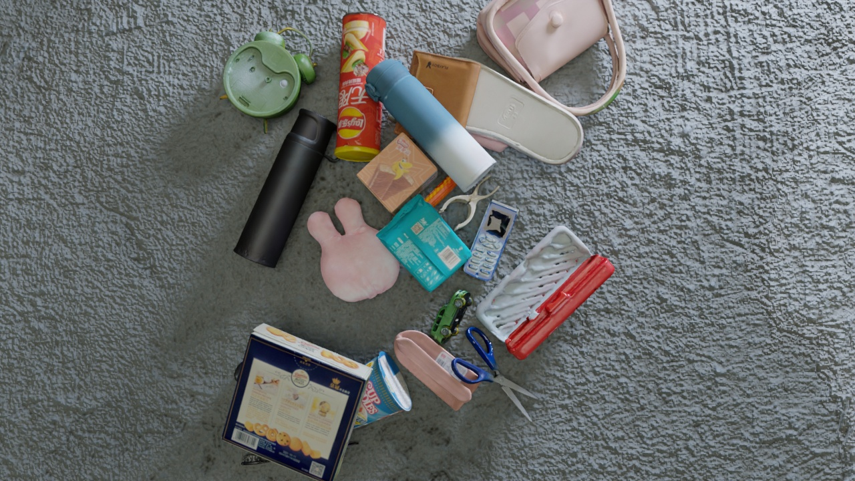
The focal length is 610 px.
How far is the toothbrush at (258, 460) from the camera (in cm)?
97.1
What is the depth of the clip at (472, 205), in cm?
96.1
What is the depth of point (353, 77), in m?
0.901
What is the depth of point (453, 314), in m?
0.935
